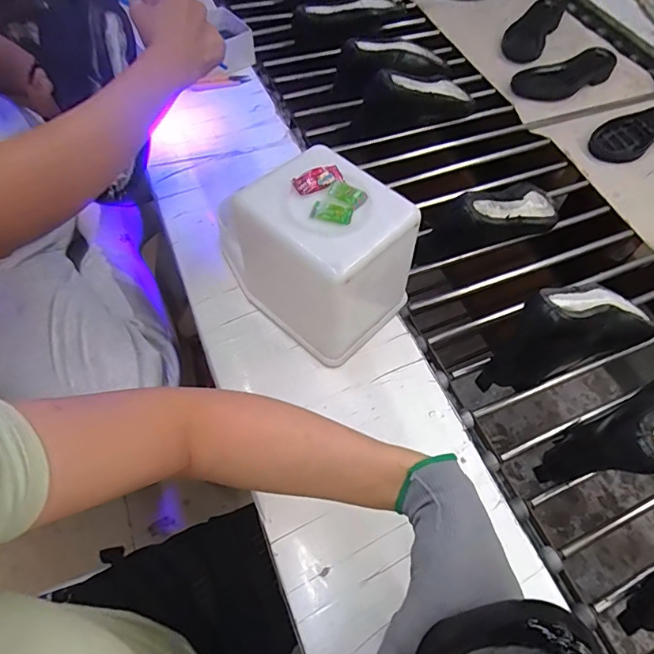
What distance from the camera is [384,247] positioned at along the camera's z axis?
0.439m

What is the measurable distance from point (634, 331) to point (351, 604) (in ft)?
1.517

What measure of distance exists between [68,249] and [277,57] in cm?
55.0

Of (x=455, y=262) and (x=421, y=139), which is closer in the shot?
(x=455, y=262)

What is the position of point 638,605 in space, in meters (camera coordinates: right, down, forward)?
(0.308, 0.275, 0.431)

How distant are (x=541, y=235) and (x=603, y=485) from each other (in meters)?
0.392

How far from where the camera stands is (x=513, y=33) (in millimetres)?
1042

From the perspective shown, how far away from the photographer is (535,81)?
925 millimetres

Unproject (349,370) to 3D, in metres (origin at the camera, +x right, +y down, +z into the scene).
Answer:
(0.029, 0.051, 0.535)

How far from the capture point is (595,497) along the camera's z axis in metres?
0.651

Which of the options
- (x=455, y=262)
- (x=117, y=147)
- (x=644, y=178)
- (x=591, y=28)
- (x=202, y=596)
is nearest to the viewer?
(x=117, y=147)

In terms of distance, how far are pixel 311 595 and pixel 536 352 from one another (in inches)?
14.42

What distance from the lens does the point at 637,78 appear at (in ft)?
3.090

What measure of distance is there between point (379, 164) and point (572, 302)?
0.421m

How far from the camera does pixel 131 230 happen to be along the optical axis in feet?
2.851

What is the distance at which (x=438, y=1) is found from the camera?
1.135m

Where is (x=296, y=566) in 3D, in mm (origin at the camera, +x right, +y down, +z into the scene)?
(-26, 222, 432)

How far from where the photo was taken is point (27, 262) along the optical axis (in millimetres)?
703

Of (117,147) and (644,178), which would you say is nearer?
(117,147)

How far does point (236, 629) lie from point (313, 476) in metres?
0.363

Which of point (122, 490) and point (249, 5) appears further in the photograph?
point (249, 5)

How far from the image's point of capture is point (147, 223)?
2.991 ft

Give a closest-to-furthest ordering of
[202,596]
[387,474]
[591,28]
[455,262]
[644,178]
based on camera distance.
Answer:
[387,474] < [202,596] < [455,262] < [644,178] < [591,28]
